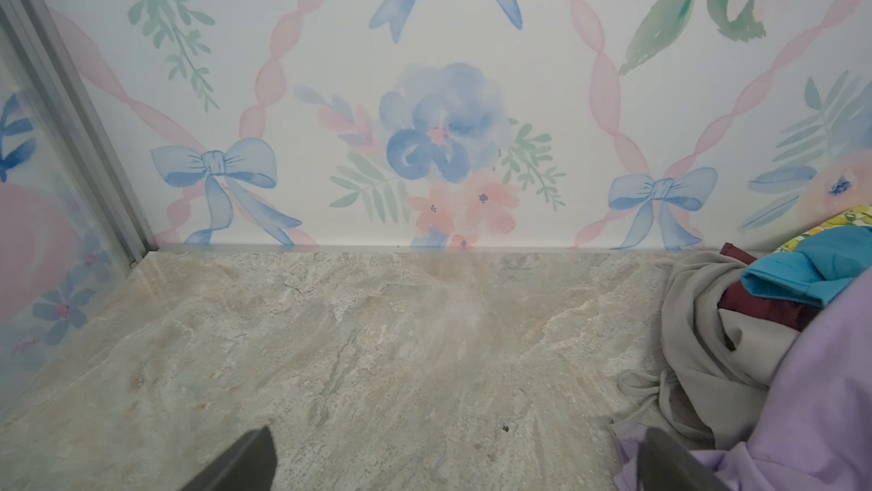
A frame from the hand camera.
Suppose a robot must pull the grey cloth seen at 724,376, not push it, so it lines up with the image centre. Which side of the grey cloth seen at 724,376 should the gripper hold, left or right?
left
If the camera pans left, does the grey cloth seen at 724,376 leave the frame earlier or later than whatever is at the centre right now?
earlier
